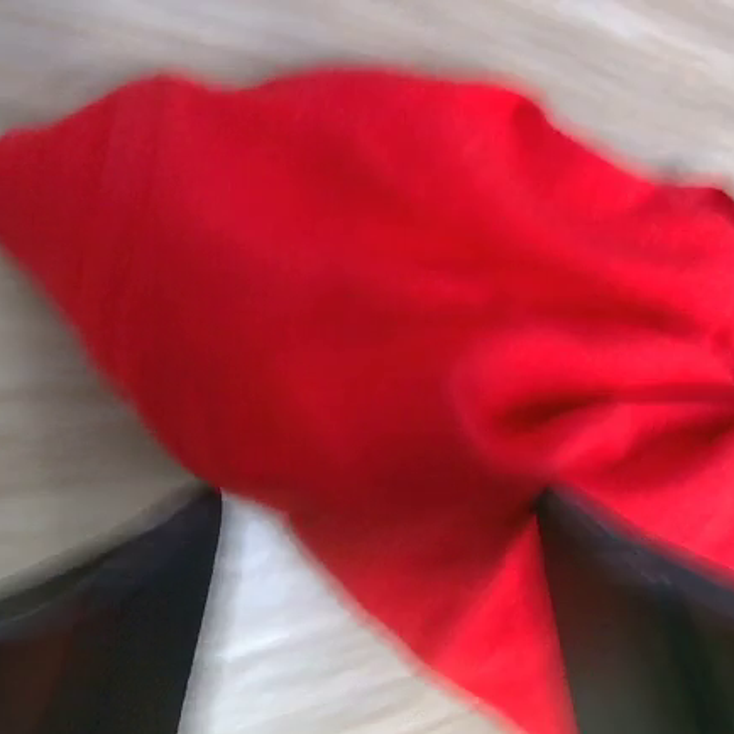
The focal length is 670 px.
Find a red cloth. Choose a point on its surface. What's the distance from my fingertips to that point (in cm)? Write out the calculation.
Where the fingertips would meet: pixel (384, 491), depth ≈ 14.9 cm
Red cloth: pixel (381, 300), depth ≈ 14.6 cm
Ahead = object depth - fingertip depth = 14.6 - 14.9 = -0.3 cm
Right of the fingertips ≈ -0.1 cm
Down from the fingertips ≈ -4.2 cm
Total distance = √(ahead² + right² + down²) = √((-0.3)² + (-0.1)² + (-4.2)²) = 4.2 cm
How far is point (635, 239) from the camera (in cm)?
18.2
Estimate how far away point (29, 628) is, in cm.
6.9
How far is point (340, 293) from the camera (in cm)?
14.2
